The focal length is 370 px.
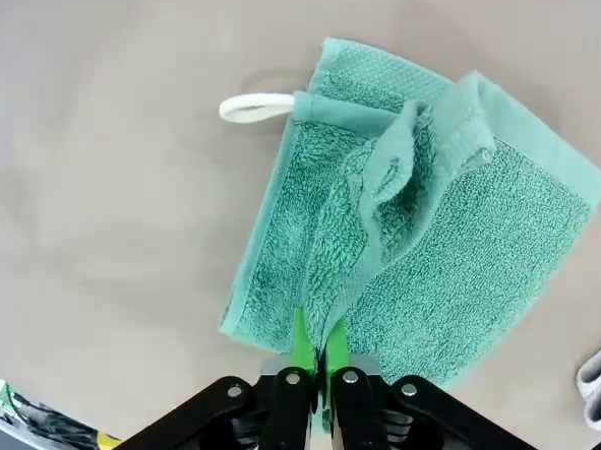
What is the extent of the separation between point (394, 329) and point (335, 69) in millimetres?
140

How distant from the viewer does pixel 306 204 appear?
179 mm

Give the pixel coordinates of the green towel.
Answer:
(427, 241)

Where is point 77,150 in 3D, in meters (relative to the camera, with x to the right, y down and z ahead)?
(-0.125, -0.042, 0.179)

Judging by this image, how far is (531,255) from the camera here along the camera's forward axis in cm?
17.4

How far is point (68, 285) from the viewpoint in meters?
0.224

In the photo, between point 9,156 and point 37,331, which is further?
point 37,331

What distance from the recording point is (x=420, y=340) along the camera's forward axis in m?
0.200

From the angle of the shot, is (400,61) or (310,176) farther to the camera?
(310,176)

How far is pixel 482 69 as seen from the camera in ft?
0.514

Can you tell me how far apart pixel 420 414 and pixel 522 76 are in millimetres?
167

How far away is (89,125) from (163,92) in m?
0.048

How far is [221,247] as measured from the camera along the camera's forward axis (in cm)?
20.6

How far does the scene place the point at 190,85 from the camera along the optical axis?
16.5 cm

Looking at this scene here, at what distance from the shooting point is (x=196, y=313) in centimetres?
23.0

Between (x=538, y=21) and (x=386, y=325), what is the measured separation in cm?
18.6

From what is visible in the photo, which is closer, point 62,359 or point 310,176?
point 310,176

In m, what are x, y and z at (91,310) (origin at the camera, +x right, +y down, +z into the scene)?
(-0.153, 0.061, 0.234)
